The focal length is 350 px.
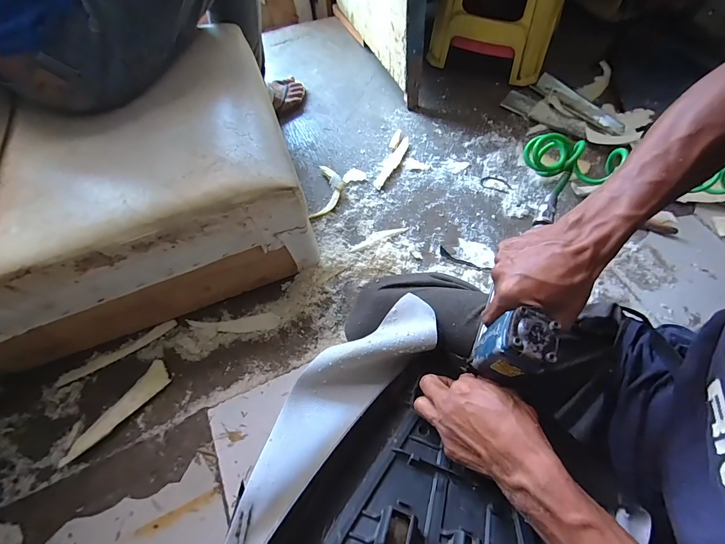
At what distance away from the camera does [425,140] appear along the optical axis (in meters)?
0.976

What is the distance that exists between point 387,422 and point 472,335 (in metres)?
0.144

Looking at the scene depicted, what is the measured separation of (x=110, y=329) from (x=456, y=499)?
2.344 feet

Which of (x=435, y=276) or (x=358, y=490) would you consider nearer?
(x=358, y=490)

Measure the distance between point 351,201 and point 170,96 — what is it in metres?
0.430

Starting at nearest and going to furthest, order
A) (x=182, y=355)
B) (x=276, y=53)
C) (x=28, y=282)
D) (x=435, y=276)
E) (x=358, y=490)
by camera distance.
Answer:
1. (x=358, y=490)
2. (x=435, y=276)
3. (x=28, y=282)
4. (x=182, y=355)
5. (x=276, y=53)

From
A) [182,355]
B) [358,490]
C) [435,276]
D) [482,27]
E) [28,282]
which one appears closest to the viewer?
[358,490]

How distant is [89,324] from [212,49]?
59.2cm

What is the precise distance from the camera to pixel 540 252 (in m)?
0.329

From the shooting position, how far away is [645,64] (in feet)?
3.697

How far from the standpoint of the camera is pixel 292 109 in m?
1.030

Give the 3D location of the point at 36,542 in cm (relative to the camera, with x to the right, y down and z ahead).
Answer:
(-51.8, 43.0, 61.6)

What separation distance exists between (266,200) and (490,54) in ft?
2.887

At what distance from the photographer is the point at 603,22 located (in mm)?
1121

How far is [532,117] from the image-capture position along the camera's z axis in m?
0.994

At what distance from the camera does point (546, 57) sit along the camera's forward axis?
1.126 metres

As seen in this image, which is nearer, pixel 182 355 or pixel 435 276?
pixel 435 276

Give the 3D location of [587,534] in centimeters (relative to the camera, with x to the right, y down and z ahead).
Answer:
(16.5, 19.1, 25.6)

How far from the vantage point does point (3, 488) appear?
0.663m

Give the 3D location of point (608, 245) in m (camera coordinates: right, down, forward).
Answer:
(0.223, -0.024, 0.303)

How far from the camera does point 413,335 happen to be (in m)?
0.407

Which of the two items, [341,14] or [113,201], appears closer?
[113,201]

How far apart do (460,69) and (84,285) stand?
45.57 inches
